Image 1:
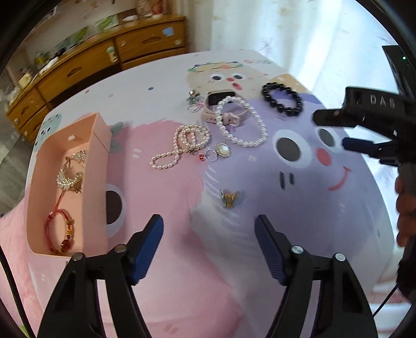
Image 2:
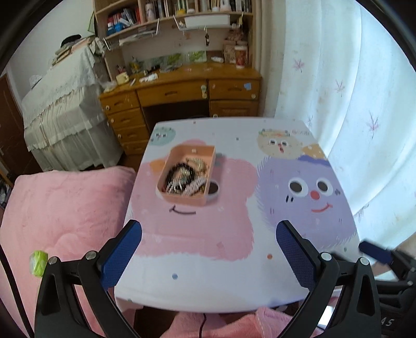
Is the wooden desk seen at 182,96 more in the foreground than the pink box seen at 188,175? no
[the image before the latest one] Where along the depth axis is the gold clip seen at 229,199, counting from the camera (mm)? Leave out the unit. 167
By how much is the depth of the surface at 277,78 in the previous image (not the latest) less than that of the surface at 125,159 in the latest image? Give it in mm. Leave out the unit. 1167
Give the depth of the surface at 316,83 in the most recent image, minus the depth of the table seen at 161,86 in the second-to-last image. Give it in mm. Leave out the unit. 170
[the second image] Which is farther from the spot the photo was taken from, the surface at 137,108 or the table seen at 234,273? surface at 137,108
